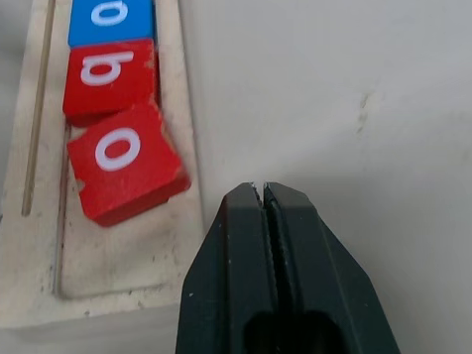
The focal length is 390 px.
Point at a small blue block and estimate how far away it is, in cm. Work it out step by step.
Position in the image: (107, 14)
Endpoints: (70, 19), (152, 9)
Size in the image = √((152 - 70)² + (19 - 9)²) = 83 px
True size ≈ 3.2 cm
Distance = focal length × true size / size in the image = 390 × 3.2 / 83 = 15.0 cm
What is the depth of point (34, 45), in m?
0.152
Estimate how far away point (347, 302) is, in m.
0.060
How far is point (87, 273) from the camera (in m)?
0.108
